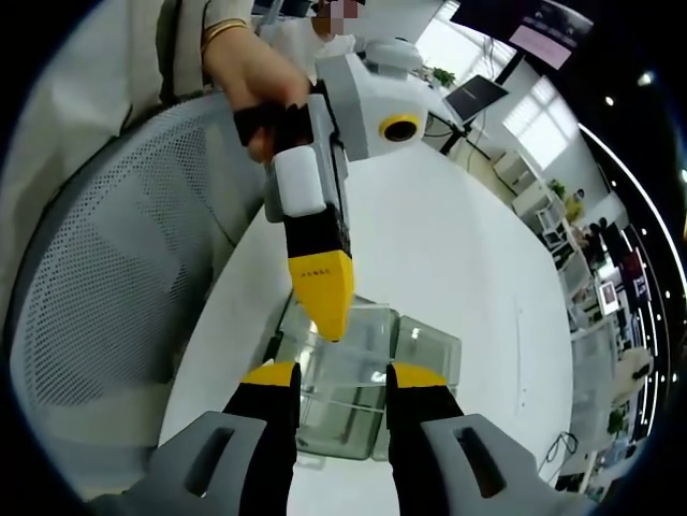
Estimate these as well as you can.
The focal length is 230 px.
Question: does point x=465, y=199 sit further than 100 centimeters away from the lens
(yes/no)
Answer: No.

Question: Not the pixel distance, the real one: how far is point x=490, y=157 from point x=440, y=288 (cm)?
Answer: Around 508.4 centimeters.

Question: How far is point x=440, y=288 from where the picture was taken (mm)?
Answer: Around 348 millimeters.

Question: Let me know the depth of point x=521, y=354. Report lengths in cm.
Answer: Around 36.5 centimeters.

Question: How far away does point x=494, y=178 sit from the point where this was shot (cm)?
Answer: Around 331.0 centimeters.

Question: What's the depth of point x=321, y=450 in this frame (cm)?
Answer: Around 14.8 centimeters.

